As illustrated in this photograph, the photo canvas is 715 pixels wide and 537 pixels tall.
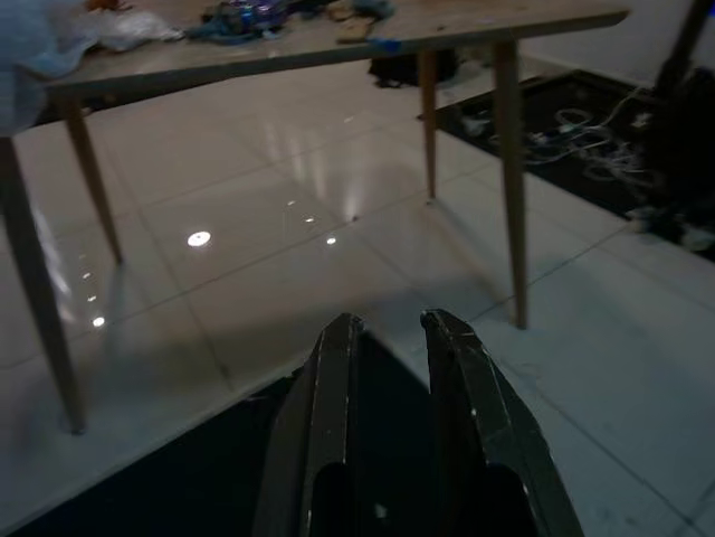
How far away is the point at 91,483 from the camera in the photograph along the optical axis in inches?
32.84

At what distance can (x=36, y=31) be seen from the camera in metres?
0.562

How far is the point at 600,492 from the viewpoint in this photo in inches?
31.97

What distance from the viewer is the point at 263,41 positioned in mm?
666

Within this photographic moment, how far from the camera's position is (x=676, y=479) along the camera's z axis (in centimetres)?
83.0

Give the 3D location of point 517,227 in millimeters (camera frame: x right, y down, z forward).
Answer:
(324, -82, 943)

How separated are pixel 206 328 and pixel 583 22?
96.7 cm

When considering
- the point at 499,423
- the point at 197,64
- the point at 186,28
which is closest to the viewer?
the point at 499,423

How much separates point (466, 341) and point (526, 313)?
40.98 inches

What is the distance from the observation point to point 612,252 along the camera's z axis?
50.72 inches

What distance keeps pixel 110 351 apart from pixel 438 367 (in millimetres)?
1135

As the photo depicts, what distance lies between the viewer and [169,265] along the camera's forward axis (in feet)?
4.189

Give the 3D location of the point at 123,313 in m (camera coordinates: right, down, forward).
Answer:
(-0.595, 0.117, 1.145)

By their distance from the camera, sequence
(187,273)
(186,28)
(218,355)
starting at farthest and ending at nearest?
(187,273), (218,355), (186,28)

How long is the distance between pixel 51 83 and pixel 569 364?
1.051 meters

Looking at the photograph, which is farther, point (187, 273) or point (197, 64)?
point (187, 273)

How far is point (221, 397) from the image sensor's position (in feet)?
3.119

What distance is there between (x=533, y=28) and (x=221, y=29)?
0.464m

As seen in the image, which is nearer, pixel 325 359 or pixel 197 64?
pixel 325 359

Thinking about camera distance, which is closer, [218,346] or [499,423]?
[499,423]

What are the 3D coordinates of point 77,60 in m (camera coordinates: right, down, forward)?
(-0.375, -0.273, 0.604)

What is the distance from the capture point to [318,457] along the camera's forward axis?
66 millimetres

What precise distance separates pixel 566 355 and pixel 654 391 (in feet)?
0.587
